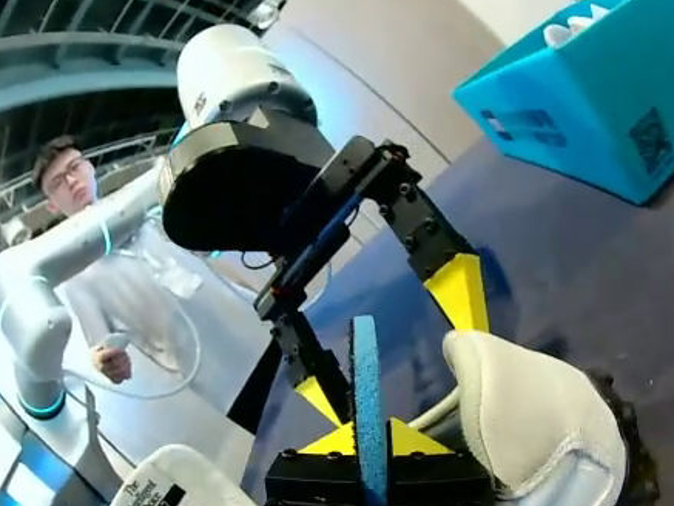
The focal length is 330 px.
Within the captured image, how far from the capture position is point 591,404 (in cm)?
6.3

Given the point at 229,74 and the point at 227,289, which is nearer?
the point at 229,74

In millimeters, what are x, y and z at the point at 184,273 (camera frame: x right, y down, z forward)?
(-424, 44, 831)

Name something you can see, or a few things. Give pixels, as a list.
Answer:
- insole (366, 369)

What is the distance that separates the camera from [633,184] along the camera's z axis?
6.70 inches

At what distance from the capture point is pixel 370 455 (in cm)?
7.6

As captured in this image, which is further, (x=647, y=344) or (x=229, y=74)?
(x=229, y=74)

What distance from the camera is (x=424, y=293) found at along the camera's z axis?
38.6 cm

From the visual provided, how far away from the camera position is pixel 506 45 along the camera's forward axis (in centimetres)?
110.1

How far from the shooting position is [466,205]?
1.554 ft

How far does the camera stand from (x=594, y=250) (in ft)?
0.63

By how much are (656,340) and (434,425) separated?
0.450ft

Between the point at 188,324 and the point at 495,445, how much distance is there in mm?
839

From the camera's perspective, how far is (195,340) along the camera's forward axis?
0.76 meters

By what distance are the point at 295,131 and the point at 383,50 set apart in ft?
5.23

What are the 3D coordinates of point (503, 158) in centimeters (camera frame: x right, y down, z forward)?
(27.3, -17.0, 48.4)

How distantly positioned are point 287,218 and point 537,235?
237 mm

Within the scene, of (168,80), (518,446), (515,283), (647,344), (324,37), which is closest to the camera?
(518,446)
